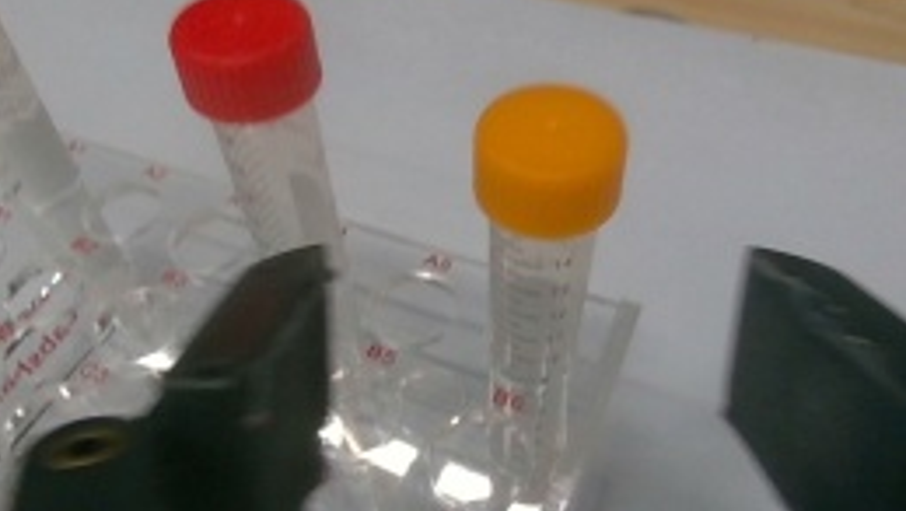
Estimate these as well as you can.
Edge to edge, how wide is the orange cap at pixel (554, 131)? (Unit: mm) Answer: Just about 20 millimeters.
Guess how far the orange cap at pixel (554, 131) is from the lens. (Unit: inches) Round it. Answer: Somewhere near 4 inches.
